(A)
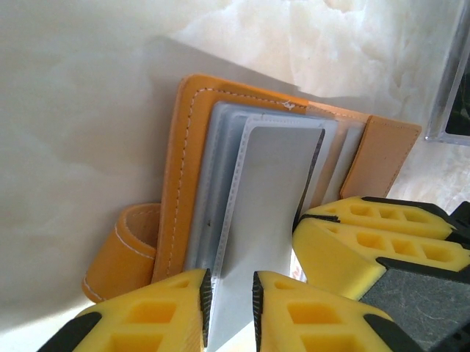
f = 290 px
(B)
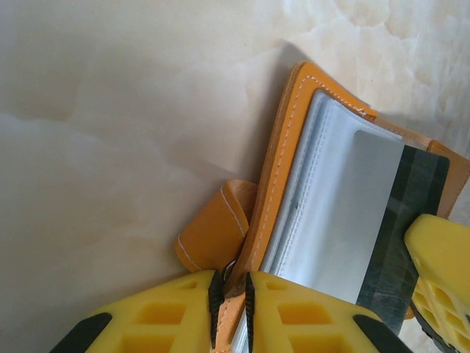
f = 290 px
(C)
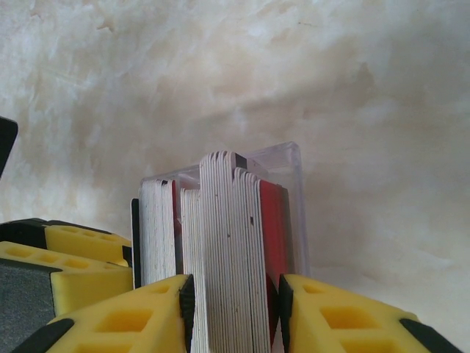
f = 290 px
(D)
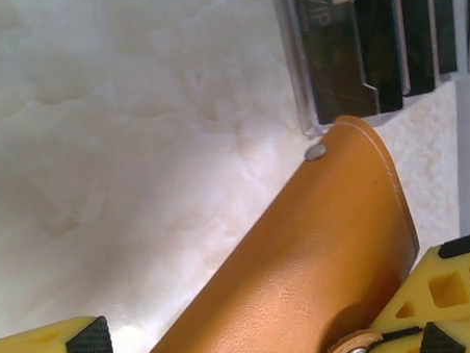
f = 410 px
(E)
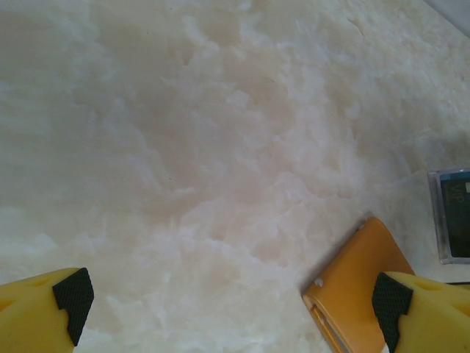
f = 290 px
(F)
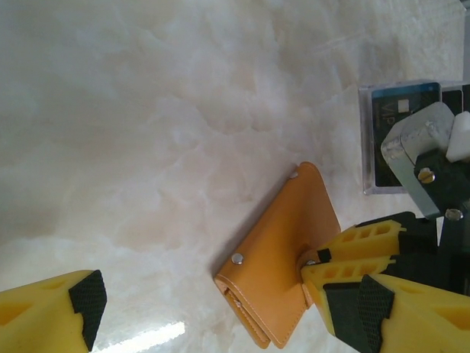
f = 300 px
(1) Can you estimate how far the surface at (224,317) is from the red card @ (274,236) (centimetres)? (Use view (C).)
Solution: 3.5 cm.
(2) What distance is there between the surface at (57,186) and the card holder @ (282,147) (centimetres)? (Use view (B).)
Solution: 6.0 cm.
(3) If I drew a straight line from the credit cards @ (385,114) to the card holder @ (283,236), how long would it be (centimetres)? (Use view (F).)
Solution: 17.3 cm.
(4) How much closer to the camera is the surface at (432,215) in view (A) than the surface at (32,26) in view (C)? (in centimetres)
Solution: 22.1 cm.
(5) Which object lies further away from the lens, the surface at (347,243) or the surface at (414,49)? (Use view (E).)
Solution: The surface at (414,49).
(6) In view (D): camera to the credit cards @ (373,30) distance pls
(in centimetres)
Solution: 23.5 cm.
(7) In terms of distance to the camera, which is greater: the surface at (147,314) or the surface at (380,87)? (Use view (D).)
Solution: The surface at (380,87).
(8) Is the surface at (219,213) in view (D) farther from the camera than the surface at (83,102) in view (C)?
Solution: No.
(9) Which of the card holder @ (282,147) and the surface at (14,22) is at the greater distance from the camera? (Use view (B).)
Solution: The card holder @ (282,147).
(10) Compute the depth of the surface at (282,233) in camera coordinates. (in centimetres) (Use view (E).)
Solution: 22.4 cm.
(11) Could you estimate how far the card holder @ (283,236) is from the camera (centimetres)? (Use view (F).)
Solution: 19.0 cm.
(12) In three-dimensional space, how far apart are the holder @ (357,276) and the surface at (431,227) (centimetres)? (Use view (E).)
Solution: 15.5 cm.
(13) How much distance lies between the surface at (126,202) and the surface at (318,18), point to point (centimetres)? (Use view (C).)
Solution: 19.2 cm.
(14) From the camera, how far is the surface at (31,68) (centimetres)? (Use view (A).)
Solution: 6.2 cm.
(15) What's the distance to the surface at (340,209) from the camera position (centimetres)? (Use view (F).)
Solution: 26.7 cm.
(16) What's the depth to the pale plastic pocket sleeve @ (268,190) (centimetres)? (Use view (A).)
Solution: 10.2 cm.
